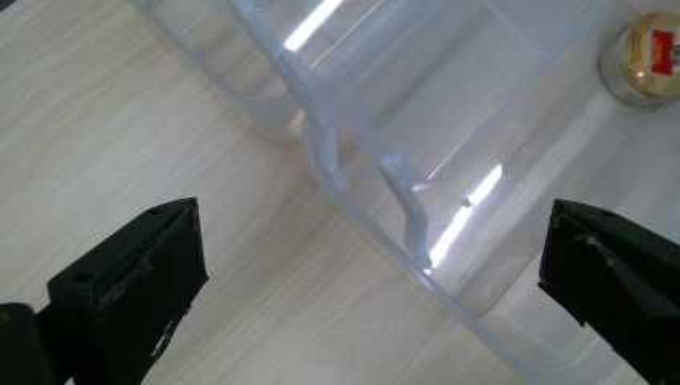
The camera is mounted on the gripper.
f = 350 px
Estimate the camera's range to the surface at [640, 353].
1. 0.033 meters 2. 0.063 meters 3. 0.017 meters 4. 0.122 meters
2
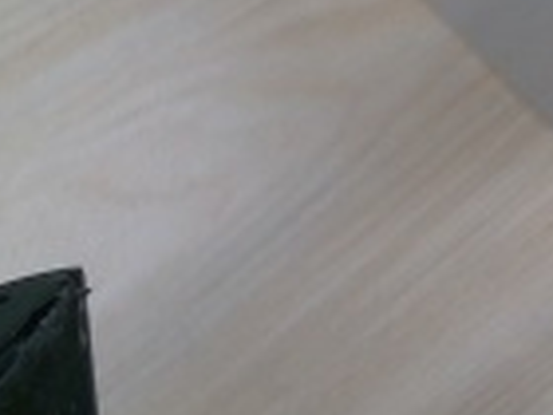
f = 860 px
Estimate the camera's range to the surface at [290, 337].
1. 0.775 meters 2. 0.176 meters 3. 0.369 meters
2
